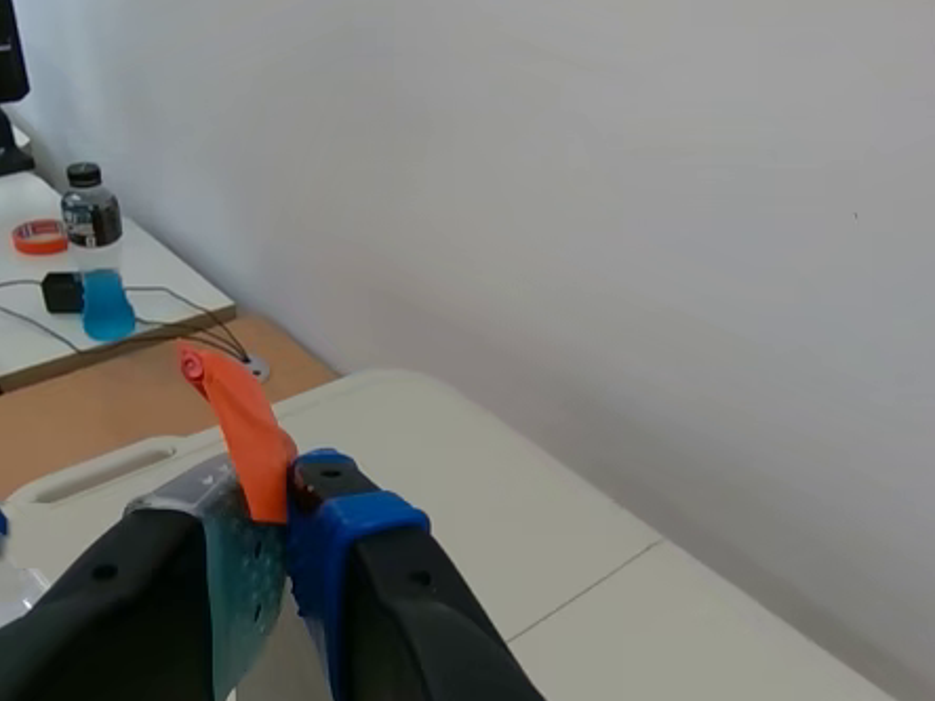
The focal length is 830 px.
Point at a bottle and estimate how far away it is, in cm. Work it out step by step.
Pixel: (93, 224)
Opposite edges: (81, 163), (115, 340)
Size in the image = √((115 - 81)² + (340 - 163)²) = 180 px
Actual size ≈ 23.2 cm
Depth = focal length × actual size / size in the image = 830 × 23.2 / 180 = 107.0 cm
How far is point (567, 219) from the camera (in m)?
0.69
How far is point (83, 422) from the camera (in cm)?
97.9
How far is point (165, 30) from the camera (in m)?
1.10
